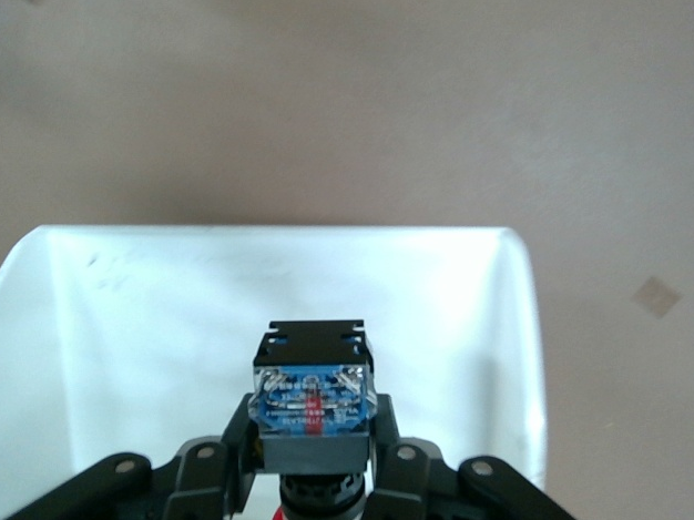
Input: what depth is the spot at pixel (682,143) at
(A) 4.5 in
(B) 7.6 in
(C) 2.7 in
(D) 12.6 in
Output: (D) 12.6 in
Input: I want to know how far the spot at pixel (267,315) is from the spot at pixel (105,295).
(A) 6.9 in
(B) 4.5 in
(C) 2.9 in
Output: (B) 4.5 in
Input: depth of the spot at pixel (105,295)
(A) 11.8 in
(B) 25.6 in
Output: (A) 11.8 in
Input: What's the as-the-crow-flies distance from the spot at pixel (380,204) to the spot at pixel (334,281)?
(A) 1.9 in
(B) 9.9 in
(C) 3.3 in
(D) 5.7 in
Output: (C) 3.3 in
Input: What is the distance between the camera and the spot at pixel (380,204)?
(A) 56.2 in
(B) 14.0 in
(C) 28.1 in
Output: (B) 14.0 in
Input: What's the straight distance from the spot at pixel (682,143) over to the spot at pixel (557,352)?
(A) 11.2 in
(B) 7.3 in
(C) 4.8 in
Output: (B) 7.3 in
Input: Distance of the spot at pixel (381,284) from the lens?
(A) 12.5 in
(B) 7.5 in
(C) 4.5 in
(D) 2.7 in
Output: (A) 12.5 in
